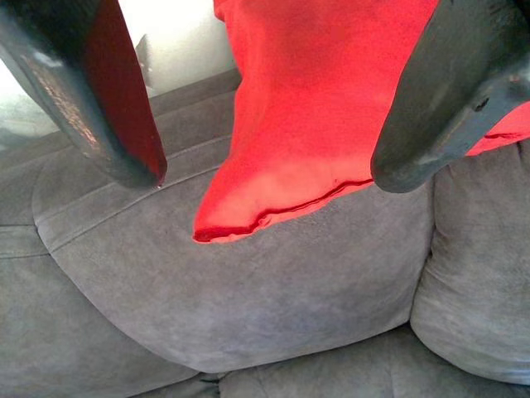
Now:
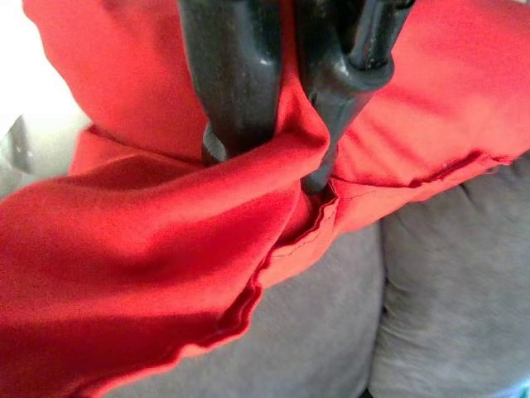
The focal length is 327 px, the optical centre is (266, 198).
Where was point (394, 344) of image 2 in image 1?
[433, 285]
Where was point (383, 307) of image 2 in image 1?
[430, 250]
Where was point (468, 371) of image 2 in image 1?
[499, 325]
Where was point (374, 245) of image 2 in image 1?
[423, 188]
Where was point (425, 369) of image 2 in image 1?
[457, 313]
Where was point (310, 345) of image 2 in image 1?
[346, 263]
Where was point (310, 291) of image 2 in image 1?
[350, 217]
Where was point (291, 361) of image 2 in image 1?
[327, 271]
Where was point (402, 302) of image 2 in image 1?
[442, 247]
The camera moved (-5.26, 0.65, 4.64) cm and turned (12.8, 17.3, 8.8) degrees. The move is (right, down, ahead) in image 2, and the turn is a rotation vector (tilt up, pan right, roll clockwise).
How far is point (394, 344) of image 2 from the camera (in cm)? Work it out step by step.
Same point in image 1: (433, 285)
Lens distortion: small
Without the rotation = (433, 285) rotated by (-12.8, -17.3, -8.8) degrees = (346, 336)
Disparity in x = 346 - 394 = -48 px
Pixels from centre = 346 - 266 = 80 px
Depth = (focal length * move right - pixels from centre * move ahead) / disparity = (327 * (-5.26) - 80 * 4.64) / (-48) = (-1720.02 - 371.2) / (-48) = -2091.22 / (-48) = 43.6 cm
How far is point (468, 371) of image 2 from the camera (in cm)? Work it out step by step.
Same point in image 1: (499, 325)
Lens distortion: small
Without the rotation = (499, 325) rotated by (-12.8, -17.3, -8.8) degrees = (408, 360)
Disparity in x = 408 - 468 = -60 px
Pixels from centre = 408 - 266 = 142 px
Depth = (focal length * move right - pixels from centre * move ahead) / disparity = (327 * (-5.26) - 142 * 4.64) / (-60) = (-1720.02 - 658.88) / (-60) = -2378.9 / (-60) = 39.6 cm
